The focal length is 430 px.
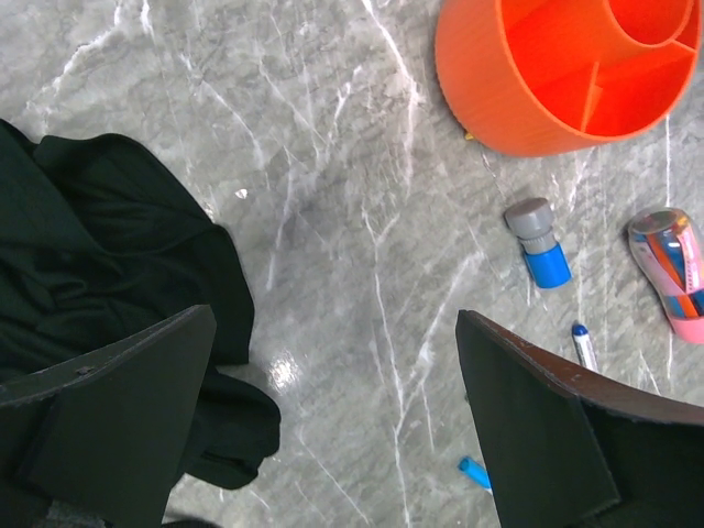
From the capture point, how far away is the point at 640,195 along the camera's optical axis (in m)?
0.38

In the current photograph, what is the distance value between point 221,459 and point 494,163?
0.28 m

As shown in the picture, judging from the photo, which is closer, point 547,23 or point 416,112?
point 547,23

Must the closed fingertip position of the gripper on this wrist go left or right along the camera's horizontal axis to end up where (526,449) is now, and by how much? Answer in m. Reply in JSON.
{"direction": "right", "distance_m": 0.043}

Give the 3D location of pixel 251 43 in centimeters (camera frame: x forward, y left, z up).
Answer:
(28.0, 6.5, 14.6)

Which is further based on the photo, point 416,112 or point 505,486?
point 416,112

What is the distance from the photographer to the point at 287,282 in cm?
29.8

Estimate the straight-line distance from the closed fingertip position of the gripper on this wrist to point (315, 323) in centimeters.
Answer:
16.0

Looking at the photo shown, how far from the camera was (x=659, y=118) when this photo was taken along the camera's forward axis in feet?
0.84

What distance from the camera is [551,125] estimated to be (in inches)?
9.62

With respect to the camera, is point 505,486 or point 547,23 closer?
point 505,486

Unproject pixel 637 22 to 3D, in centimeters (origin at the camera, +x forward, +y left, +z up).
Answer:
(24.3, -16.4, 13.9)

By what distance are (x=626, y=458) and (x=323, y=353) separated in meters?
0.26

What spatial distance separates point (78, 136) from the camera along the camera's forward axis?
25.6 centimetres

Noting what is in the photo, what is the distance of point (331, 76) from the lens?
0.975 feet

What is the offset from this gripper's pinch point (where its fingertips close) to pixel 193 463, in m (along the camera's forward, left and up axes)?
(0.072, 0.076, -0.084)

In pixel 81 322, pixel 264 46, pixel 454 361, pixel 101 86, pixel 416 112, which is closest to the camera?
pixel 81 322

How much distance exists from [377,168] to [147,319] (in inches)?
7.18

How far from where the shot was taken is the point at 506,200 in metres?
0.34

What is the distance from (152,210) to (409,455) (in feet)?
0.84

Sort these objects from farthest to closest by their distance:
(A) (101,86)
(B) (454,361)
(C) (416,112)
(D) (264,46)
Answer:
1. (B) (454,361)
2. (C) (416,112)
3. (D) (264,46)
4. (A) (101,86)

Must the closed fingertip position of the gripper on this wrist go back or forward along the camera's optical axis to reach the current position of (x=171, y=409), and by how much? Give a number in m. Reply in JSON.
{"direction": "back", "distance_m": 0.034}

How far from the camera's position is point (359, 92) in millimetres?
303

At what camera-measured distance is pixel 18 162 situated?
223 millimetres

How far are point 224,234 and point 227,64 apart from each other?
4.36 inches

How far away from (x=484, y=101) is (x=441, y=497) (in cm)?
30.0

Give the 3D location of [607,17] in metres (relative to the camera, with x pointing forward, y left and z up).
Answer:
(0.215, -0.130, 0.126)
